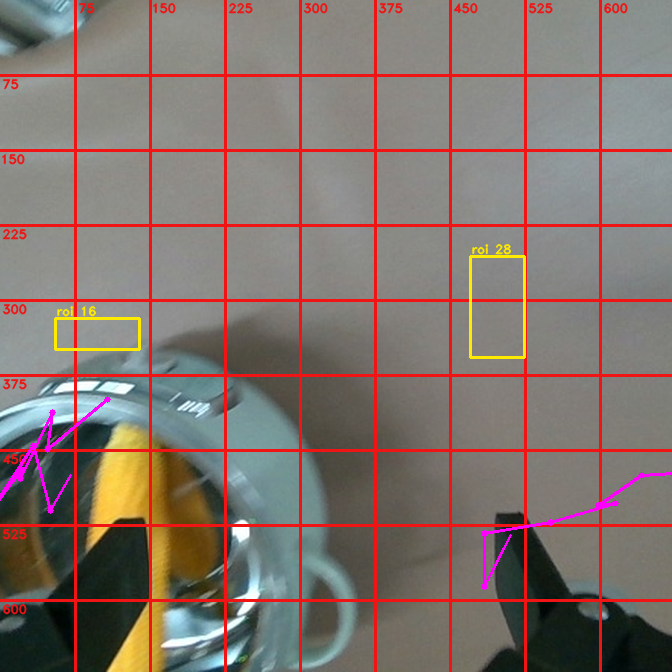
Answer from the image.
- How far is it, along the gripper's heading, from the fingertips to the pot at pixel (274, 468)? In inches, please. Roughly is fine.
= 8
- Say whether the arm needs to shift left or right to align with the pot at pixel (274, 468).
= left
